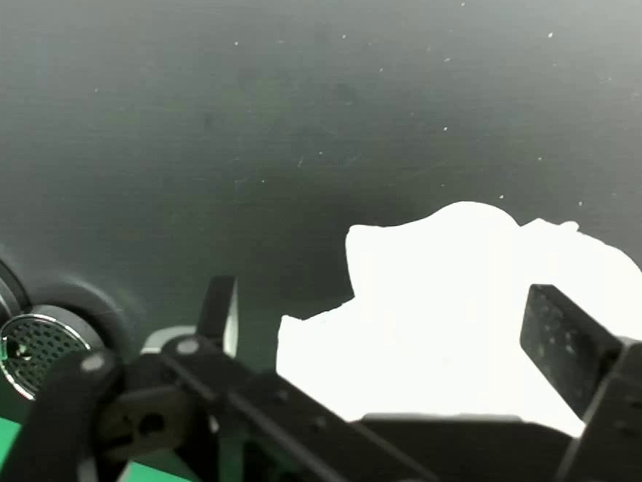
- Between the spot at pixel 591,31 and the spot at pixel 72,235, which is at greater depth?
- Probably the spot at pixel 72,235.
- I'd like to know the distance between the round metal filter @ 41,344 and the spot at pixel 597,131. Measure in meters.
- Around 0.413 m.
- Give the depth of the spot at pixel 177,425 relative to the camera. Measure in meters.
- That's 0.115 m.
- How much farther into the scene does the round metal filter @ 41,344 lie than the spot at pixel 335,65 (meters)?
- That's about 0.078 m.
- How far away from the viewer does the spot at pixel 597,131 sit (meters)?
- The depth is 0.323 m.
